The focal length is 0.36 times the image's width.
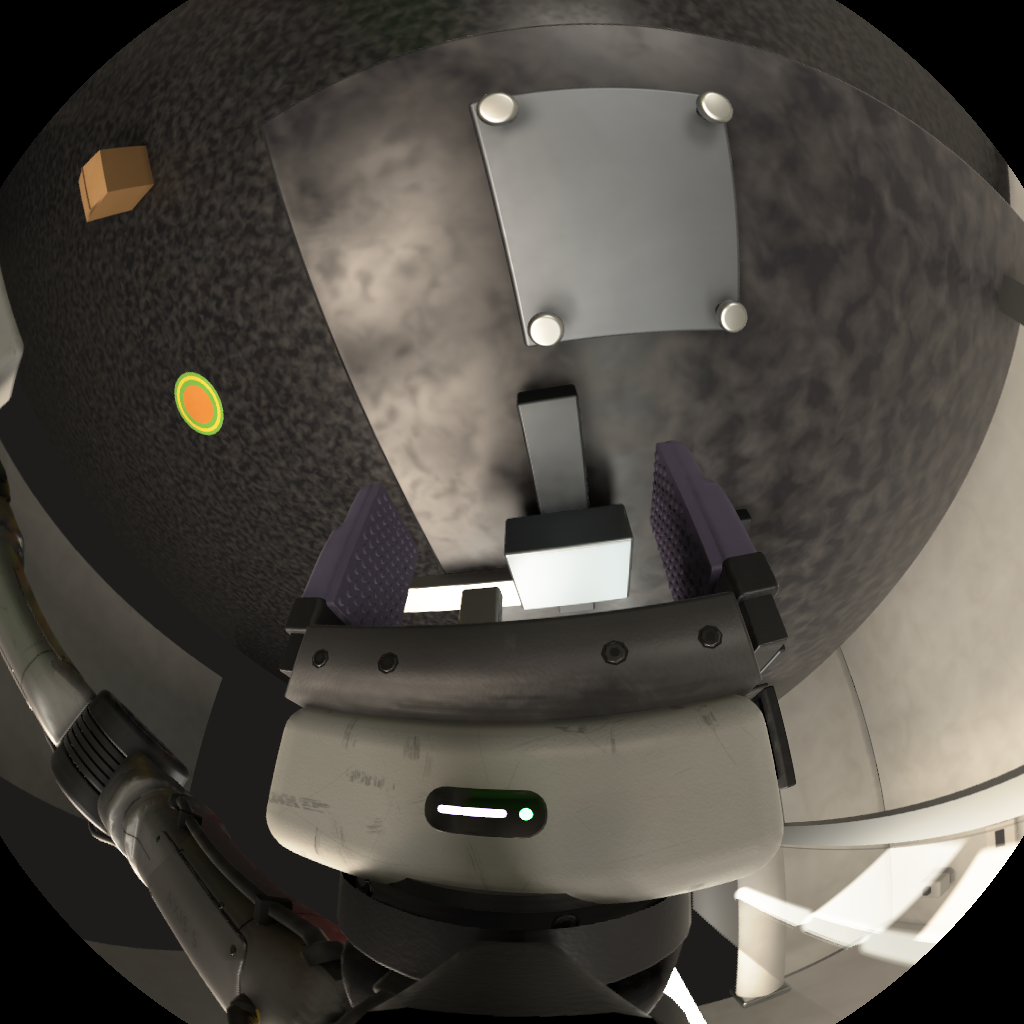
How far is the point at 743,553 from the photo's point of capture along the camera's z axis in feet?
0.240

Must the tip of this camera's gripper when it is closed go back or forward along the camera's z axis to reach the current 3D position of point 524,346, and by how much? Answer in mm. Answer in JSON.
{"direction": "forward", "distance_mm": 139}

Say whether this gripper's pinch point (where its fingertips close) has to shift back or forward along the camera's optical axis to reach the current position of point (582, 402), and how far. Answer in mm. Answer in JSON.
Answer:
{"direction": "forward", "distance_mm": 172}

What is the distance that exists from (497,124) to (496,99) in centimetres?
1.9

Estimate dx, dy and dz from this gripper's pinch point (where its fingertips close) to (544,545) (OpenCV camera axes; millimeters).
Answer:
(26, 34, 198)

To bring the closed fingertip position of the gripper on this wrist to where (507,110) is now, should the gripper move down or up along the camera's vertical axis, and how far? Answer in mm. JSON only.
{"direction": "up", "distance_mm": 236}

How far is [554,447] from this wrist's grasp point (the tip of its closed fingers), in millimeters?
187

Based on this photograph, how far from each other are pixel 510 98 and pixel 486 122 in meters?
0.023

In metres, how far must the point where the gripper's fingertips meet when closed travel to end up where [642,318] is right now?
0.202

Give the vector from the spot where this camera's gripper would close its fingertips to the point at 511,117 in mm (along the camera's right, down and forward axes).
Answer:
(-4, -233, -5)

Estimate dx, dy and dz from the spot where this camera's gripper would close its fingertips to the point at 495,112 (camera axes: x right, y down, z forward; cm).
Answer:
(-1.4, -23.5, -0.8)

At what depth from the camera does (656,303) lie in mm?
228

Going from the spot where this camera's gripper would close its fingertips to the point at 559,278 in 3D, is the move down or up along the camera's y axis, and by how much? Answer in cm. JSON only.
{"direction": "up", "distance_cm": 16.2}

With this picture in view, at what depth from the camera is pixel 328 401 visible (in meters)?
1.305

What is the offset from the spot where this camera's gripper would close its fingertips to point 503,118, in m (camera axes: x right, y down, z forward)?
(-0.009, -0.232, -0.005)

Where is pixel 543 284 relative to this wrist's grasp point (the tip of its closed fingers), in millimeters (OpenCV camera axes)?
(19, -159, 94)

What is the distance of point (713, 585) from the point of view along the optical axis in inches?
3.07

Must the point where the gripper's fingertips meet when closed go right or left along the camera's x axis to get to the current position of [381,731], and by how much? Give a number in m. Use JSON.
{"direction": "left", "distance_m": 0.027}

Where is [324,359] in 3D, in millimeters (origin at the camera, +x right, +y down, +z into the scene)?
(-712, -579, 1179)

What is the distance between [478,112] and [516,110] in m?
0.023
